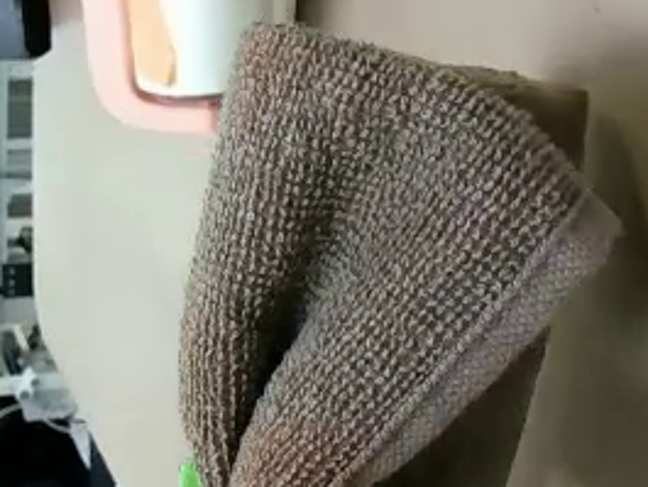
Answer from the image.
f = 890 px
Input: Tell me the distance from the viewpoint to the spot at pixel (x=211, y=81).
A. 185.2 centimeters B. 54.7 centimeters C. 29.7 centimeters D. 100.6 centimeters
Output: C.
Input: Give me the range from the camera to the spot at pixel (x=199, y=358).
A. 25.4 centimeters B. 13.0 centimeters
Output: B.
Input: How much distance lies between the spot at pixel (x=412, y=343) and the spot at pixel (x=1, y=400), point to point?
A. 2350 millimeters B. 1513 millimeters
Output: A.
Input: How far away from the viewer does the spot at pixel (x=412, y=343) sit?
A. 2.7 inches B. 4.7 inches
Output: B.
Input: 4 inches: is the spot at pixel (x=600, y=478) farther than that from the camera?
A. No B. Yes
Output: B.
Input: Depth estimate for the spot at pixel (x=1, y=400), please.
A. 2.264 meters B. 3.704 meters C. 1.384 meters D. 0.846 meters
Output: A.
